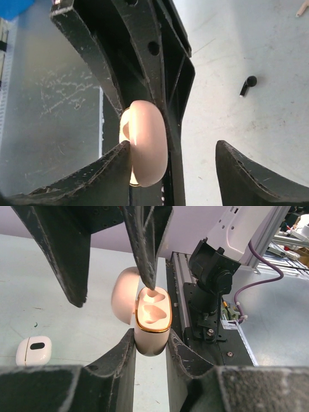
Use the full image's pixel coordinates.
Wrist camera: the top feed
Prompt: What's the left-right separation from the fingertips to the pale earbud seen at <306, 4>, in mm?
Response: right 172

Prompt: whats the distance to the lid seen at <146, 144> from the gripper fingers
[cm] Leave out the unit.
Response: 1.6

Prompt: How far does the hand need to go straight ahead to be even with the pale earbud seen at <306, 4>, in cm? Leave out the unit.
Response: 22.6

